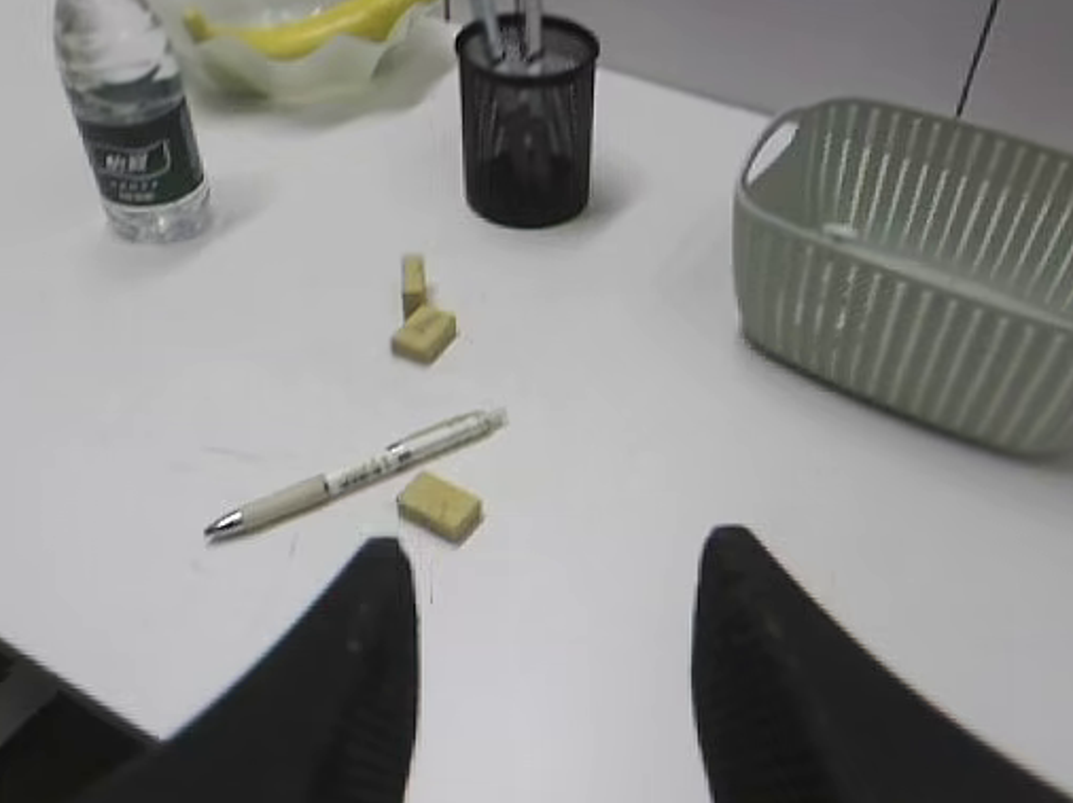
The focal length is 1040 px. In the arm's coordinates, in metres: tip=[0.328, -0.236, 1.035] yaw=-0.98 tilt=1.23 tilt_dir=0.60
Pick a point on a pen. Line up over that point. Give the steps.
Pen: pixel (359, 475)
Spot straight below the gripper: below the picture
Error right in the picture ≈ -0.089 m
Error up in the picture ≈ 0.241 m
Picture right, in the arm's axes = (cos(yaw), sin(yaw)) = (cos(-0.98), sin(-0.98)) = (0.557, -0.830)
Picture up, in the arm's axes = (-sin(yaw), cos(yaw)) = (0.830, 0.557)
Move = error right × picture right + error up × picture up = -0.089 × (0.557, -0.830) + 0.241 × (0.830, 0.557) = (0.150, 0.208) m
Goal = tip + move = (0.328, -0.236) + (0.150, 0.208) = (0.478, -0.028) m
Length of the move = √(0.150² + 0.208²) = 0.256 m
Lined up before the move (within 0.02 m)? 0.256 ≥ 0.02, so no
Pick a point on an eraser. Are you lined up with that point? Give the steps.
Eraser: pixel (435, 505)
Spot straight below the gripper: below the picture
Error right in the picture ≈ -0.053 m
Error up in the picture ≈ 0.220 m
Picture right, in the arm's axes = (cos(yaw), sin(yaw)) = (cos(-0.98), sin(-0.98)) = (0.557, -0.830)
Picture up, in the arm's axes = (-sin(yaw), cos(yaw)) = (0.830, 0.557)
Move = error right × picture right + error up × picture up = -0.053 × (0.557, -0.830) + 0.220 × (0.830, 0.557) = (0.153, 0.167) m
Goal = tip + move = (0.328, -0.236) + (0.153, 0.167) = (0.481, -0.069) m
Length of the move = √(0.153² + 0.167²) = 0.226 m
Lined up (within 0.02 m)? 0.226 ≥ 0.02, so no
